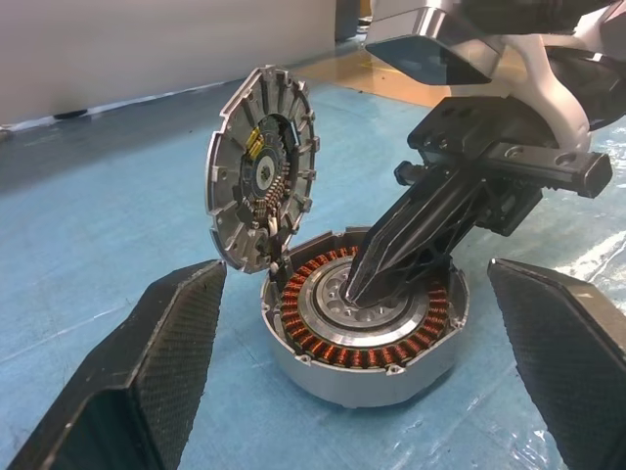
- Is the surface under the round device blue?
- Yes, it's blue.
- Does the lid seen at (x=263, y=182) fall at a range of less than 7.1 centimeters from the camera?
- no
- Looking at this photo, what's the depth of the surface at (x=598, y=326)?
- approximately 6.6 centimeters
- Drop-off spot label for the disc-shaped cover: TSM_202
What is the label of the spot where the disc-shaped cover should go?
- TSM_202
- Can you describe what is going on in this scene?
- An opened round device with a ring of copper coils sits on a blue surface, with its disc-shaped cover standing upright beside it. A black and white robotic tool reaches down into the middle of the device from the right. Two dark gripper fingers show at the bottom left and right of the view.
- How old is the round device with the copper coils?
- I can't tell its age from a photo.
